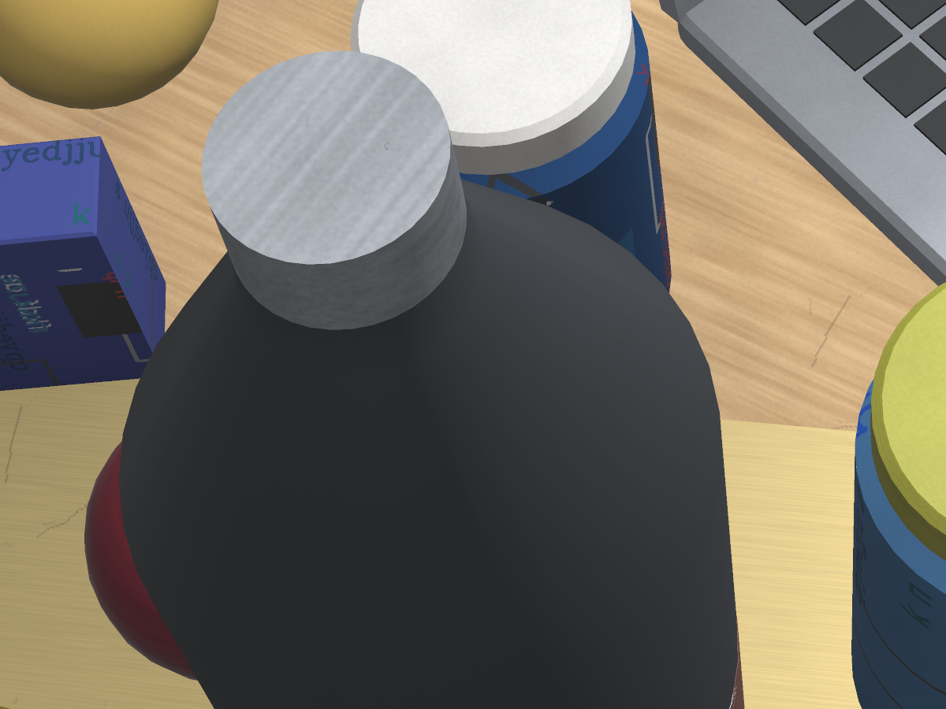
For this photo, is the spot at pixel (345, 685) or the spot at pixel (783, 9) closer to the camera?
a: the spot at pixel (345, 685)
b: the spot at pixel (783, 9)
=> a
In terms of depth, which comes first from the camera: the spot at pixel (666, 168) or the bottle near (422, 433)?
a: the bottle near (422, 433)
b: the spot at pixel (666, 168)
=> a
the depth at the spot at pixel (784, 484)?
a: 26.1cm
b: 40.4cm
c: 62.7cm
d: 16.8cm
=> c
